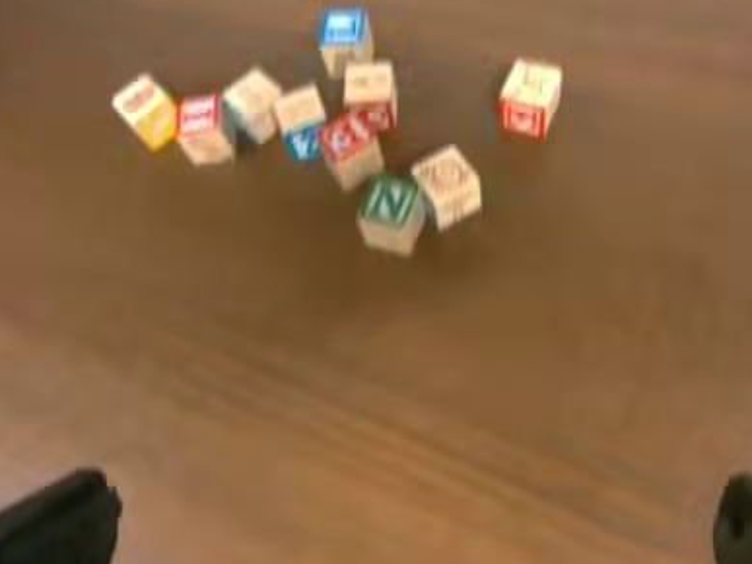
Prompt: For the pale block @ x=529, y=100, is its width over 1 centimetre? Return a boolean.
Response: True

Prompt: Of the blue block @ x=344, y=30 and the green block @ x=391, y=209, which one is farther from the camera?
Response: blue block

